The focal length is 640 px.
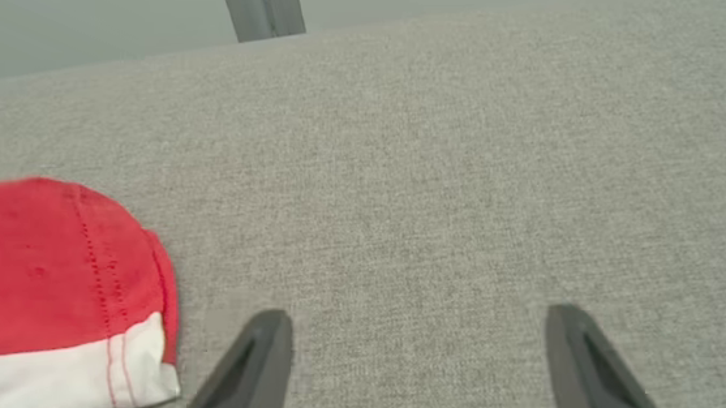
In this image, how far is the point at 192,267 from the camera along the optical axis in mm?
222

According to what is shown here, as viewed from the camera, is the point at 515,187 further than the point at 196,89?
No

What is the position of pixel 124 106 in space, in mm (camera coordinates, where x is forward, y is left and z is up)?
(337, 119, 48)

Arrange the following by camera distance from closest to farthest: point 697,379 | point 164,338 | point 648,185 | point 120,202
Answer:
point 697,379 < point 164,338 < point 648,185 < point 120,202

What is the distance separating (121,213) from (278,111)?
9.9cm

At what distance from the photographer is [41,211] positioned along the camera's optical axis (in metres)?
0.219

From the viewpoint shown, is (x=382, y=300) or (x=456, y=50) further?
(x=456, y=50)

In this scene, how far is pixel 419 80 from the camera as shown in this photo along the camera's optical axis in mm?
313

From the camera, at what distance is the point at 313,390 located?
17.6cm

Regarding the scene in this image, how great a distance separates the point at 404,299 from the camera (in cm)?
19.8

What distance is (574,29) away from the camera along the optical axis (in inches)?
13.54

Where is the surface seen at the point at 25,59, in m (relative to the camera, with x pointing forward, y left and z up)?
(0.727, 0.361, 0.153)

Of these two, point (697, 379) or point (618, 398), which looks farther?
point (697, 379)

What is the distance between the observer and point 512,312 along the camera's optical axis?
188mm

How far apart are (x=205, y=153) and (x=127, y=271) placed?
85 millimetres

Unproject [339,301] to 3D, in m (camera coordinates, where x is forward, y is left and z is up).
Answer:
(0.200, 0.007, -0.031)

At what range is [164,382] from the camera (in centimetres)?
18.3

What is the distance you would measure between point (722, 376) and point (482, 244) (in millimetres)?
81

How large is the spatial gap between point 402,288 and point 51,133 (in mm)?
213

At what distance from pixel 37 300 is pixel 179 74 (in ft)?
0.636

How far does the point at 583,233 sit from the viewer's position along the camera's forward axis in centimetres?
21.1

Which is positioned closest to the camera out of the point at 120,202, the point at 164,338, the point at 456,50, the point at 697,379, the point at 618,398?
the point at 618,398

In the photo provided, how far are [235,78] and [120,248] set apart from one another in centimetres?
15.6
